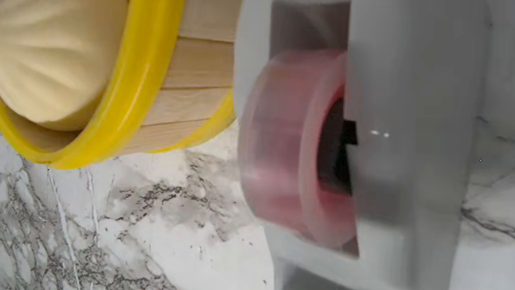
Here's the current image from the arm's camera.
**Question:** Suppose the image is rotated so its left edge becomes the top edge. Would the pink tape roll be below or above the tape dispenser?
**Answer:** above

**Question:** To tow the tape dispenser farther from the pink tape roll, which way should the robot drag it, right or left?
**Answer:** right

